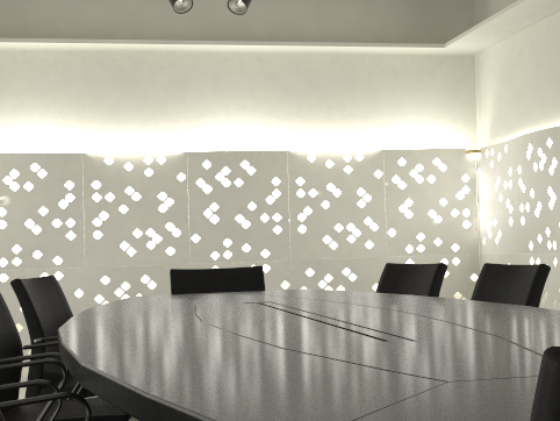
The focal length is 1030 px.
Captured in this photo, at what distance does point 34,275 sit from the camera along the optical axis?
589 cm

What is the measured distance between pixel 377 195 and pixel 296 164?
528 mm

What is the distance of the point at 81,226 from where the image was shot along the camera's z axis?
592cm

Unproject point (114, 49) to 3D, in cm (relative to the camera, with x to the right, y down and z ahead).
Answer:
(-96, -94, 608)

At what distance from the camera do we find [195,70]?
20.4 ft

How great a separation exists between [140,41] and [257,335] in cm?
409

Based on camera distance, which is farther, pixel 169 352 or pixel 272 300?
pixel 272 300

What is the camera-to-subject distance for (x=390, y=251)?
6.24m

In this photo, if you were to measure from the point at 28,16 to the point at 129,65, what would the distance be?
63cm

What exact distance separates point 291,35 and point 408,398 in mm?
5315

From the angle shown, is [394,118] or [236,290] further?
[394,118]

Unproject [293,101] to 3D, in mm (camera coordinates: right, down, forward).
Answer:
(83, -665, 6317)

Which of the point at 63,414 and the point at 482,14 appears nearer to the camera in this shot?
the point at 63,414

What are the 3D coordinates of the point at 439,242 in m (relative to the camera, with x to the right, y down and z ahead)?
(1.01, 0.20, 6.45)

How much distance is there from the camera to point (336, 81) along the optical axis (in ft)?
20.9

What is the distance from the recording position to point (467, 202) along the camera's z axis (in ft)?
20.8

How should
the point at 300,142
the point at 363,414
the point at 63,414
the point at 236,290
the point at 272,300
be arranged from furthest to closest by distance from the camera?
1. the point at 300,142
2. the point at 236,290
3. the point at 272,300
4. the point at 63,414
5. the point at 363,414

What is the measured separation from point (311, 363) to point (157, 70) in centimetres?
480

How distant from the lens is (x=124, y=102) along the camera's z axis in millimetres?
6138

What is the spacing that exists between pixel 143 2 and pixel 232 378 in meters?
5.04

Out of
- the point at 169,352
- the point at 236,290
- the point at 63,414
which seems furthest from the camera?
the point at 236,290

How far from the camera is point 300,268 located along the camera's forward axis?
6.13 m

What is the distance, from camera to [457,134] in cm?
649
